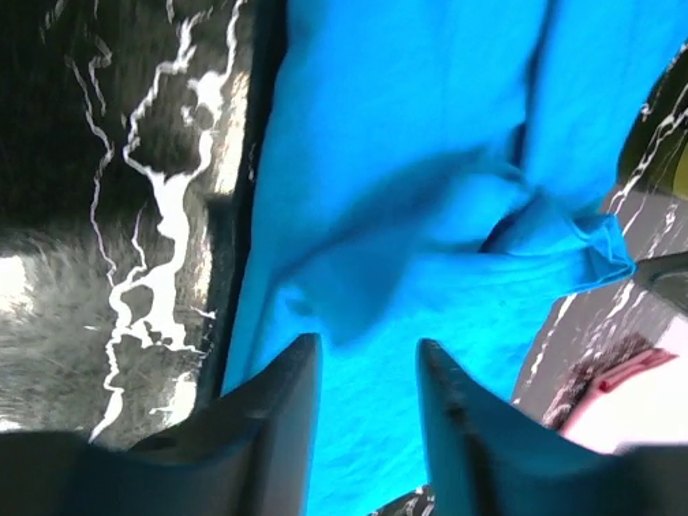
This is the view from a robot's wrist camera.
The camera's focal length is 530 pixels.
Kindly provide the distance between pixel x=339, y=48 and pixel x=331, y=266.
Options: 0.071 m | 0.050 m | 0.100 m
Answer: 0.071 m
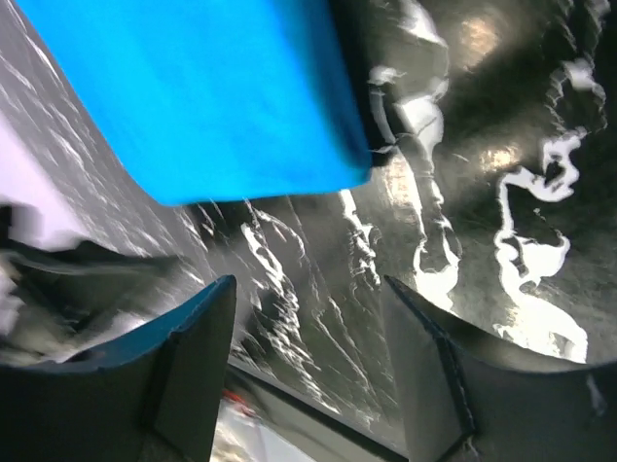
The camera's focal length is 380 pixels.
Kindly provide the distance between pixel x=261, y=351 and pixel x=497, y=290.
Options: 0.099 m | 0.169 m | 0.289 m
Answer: 0.289 m
